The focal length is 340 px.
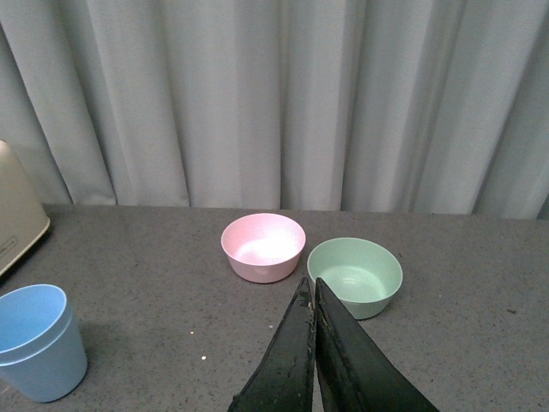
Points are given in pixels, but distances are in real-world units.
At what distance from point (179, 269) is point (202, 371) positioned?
17.4cm

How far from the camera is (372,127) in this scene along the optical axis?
1.915ft

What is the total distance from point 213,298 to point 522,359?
14.59 inches

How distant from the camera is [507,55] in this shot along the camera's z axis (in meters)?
0.49

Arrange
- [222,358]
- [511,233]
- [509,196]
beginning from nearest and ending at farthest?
[222,358] → [511,233] → [509,196]

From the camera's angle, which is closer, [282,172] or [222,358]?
[222,358]

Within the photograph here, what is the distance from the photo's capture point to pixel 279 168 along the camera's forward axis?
1.999 feet

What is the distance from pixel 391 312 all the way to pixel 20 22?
0.63 metres

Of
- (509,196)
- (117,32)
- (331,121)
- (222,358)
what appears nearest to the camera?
(222,358)

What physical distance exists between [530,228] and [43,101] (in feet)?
2.73

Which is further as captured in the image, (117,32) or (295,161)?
(295,161)

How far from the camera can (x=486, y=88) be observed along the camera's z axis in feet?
1.72

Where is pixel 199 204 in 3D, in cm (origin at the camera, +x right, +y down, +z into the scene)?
(-14.5, -1.0, 65.9)

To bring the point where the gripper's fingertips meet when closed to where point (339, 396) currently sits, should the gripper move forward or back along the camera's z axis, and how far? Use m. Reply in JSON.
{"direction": "back", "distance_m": 0.030}

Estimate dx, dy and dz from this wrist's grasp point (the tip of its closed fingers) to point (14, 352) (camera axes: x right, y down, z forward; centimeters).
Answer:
(-22.5, 9.6, 18.2)

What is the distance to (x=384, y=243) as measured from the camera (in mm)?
559

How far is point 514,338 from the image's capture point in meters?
0.40

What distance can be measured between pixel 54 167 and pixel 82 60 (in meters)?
0.21

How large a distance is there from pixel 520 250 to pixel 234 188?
486 mm

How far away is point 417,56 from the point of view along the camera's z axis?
49.8 cm

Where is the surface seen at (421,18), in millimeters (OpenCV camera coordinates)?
(204, -267, 471)

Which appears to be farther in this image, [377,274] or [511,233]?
[511,233]

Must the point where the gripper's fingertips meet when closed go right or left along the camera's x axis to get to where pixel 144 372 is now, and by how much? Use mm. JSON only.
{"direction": "left", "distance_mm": 149}

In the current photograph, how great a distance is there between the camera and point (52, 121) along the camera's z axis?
1.783 ft

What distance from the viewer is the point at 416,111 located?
1.806 ft

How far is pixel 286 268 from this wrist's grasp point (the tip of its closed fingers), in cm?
36.5

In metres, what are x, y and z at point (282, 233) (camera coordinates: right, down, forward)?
(0.012, 0.036, 0.539)
